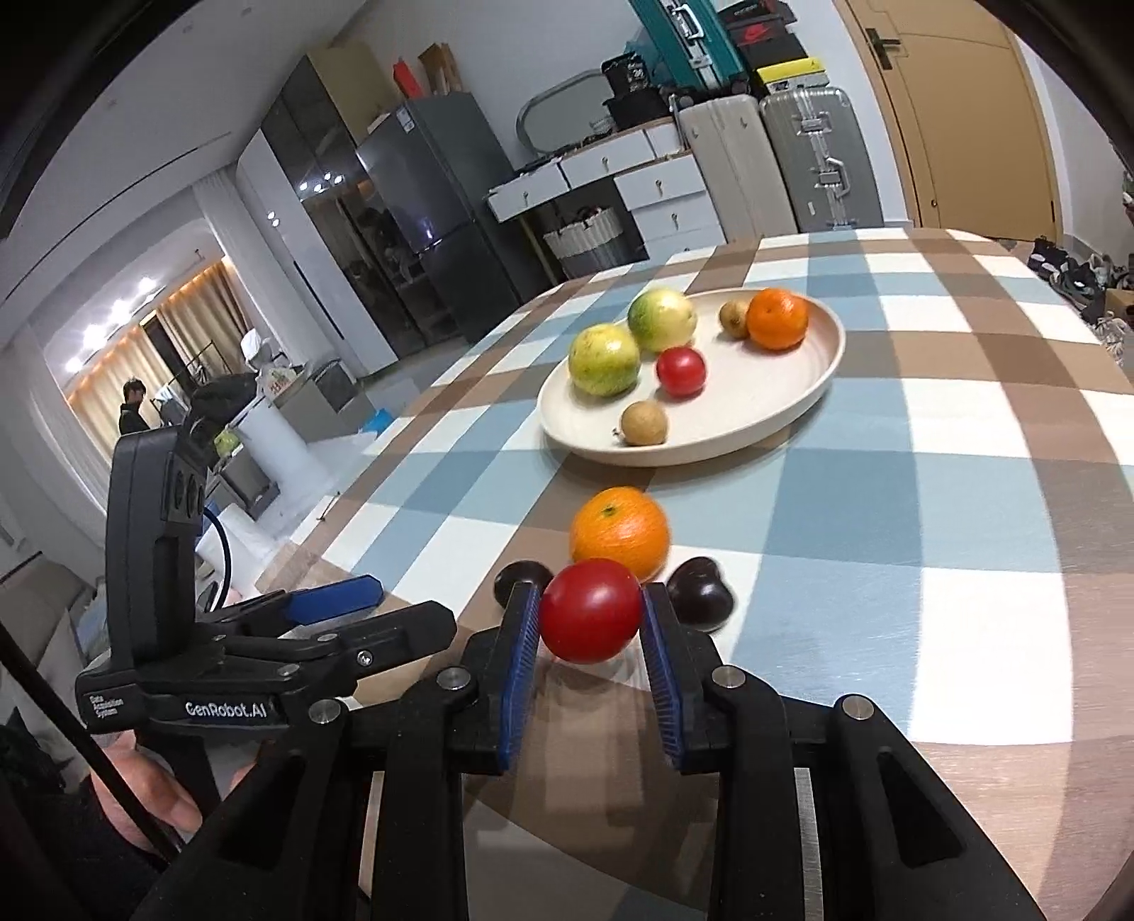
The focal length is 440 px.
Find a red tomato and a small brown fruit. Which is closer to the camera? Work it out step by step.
Red tomato: at (592, 606), depth ~ 11.1 cm
Small brown fruit: at (643, 424), depth ~ 21.9 cm
Depths: 11.1 < 21.9
Closer: red tomato
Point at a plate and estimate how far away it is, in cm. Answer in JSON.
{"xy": [758, 391], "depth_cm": 23.2}
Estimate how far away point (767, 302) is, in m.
0.238
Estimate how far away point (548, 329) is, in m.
0.496
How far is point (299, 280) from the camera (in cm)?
262.4
